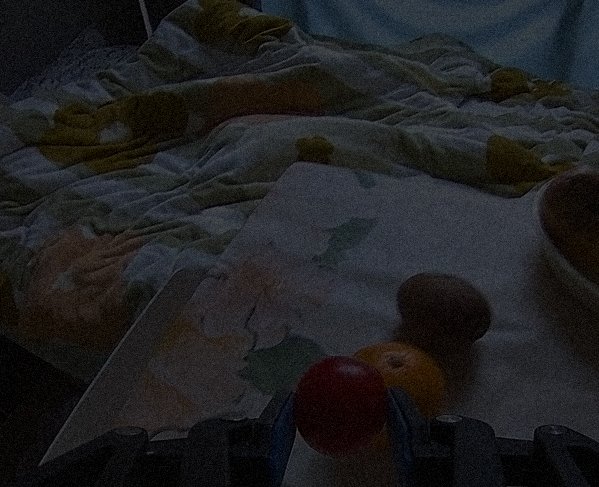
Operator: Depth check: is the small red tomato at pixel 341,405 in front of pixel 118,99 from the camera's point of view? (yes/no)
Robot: yes
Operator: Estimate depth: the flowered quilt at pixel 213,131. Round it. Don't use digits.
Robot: ninety-one centimetres
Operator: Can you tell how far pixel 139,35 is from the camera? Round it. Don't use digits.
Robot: one hundred fifty centimetres
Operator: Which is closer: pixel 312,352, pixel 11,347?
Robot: pixel 312,352
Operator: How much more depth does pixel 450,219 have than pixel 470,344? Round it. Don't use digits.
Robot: thirteen centimetres
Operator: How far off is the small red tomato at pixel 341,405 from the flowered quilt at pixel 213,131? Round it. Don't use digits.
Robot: eighty-five centimetres
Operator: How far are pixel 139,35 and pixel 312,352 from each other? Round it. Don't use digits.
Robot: one hundred fifty-five centimetres
